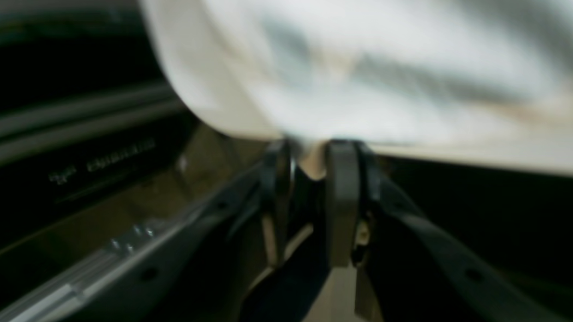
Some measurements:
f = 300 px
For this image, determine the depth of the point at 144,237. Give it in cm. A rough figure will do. 38
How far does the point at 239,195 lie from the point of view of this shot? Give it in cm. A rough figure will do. 9
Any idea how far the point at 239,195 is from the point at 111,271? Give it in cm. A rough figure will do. 34
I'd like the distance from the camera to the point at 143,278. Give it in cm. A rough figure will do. 6
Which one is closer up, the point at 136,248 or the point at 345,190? point at 345,190
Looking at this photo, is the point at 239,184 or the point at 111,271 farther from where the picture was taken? point at 111,271
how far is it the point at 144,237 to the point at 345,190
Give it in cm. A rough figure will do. 36
